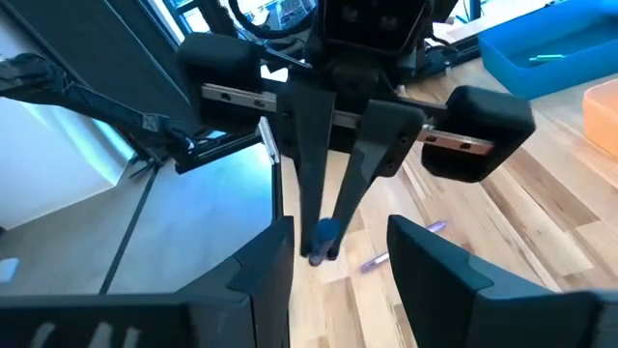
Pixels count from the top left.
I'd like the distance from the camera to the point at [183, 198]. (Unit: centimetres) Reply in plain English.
From the viewpoint of this photo, the point at [183, 198] is 232.8 centimetres away.
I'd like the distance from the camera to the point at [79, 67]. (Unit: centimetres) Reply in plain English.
From the viewpoint of this photo, the point at [79, 67] is 243.8 centimetres away.
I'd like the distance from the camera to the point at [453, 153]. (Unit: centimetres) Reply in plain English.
From the viewpoint of this photo, the point at [453, 153] is 19.5 centimetres away.
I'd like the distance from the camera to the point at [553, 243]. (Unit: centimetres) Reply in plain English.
From the viewpoint of this photo, the point at [553, 243] is 36.7 centimetres away.
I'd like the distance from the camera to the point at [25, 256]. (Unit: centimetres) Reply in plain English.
From the viewpoint of this photo, the point at [25, 256] is 253.7 centimetres away.
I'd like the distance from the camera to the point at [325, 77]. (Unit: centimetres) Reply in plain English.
From the viewpoint of this photo, the point at [325, 77] is 16.9 centimetres away.
